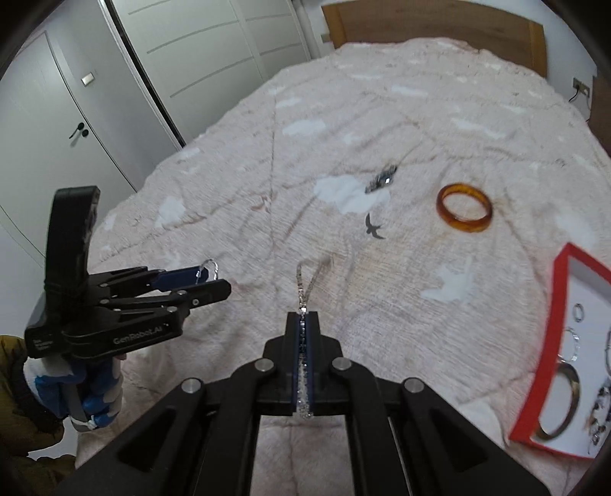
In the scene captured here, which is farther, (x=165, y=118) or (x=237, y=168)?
(x=165, y=118)

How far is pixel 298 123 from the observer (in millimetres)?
483

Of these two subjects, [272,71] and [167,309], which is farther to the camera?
[272,71]

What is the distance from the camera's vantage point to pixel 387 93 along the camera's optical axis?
0.498 meters

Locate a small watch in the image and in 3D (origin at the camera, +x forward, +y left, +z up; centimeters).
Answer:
[382, 178], at (29.4, -10.8, 10.7)

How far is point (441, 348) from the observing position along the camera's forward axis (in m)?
0.160

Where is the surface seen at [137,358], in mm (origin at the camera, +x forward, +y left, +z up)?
(251, 237, -145)

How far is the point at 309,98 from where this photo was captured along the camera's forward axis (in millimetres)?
587

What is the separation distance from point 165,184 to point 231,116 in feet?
1.384

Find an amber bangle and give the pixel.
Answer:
(464, 207)

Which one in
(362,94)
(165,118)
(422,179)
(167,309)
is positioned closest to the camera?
(167,309)

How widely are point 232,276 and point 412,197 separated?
0.239m

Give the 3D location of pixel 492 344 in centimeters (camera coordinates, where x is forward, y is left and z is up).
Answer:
(14.3, -16.6, -7.6)

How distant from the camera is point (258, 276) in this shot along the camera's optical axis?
10.33 inches

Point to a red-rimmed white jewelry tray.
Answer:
[542,366]

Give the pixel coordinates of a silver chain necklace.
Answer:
(311,273)

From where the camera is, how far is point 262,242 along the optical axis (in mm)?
285

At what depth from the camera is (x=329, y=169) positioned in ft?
1.081

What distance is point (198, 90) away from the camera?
899 millimetres

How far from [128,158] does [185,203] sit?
1.256 meters

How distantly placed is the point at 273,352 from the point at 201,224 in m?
0.317
